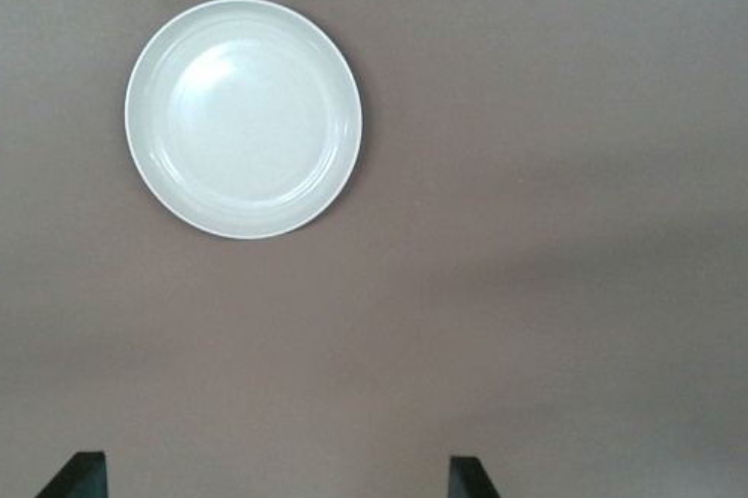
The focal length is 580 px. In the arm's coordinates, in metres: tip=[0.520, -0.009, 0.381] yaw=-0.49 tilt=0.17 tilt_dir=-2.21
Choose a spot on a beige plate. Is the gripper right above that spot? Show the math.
Beige plate: at (243, 118)
Going straight down, the gripper lands at: (314, 209)
Error right in the image ≈ -0.061 m
Error up in the image ≈ 0.078 m
Image right, in the arm's axes = (cos(yaw), sin(yaw)) = (cos(-0.49), sin(-0.49)) = (0.882, -0.471)
Image up, in the arm's axes = (-sin(yaw), cos(yaw)) = (0.471, 0.882)
Move = error right · image right + error up · image up = -0.061 · (0.882, -0.471) + 0.078 · (0.471, 0.882) = (-0.017, 0.098) m
Target = tip + move = (0.520, -0.009) + (-0.017, 0.098) = (0.503, 0.089) m
Length of the move = √((-0.017)² + 0.098²) = 0.099 m
Lined up (within 0.02 m)? 0.099 ≥ 0.02, so no
